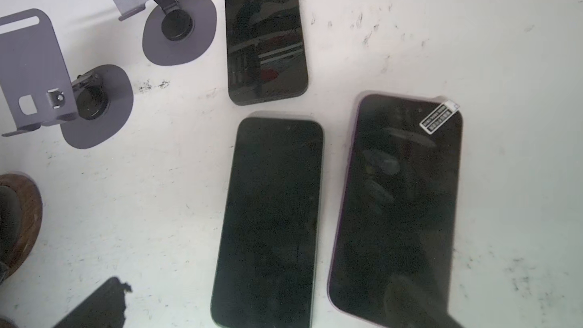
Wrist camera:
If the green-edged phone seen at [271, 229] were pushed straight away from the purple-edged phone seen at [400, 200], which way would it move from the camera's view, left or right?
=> Left.
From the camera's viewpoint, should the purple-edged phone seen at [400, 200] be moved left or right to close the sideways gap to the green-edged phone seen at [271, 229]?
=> Left.
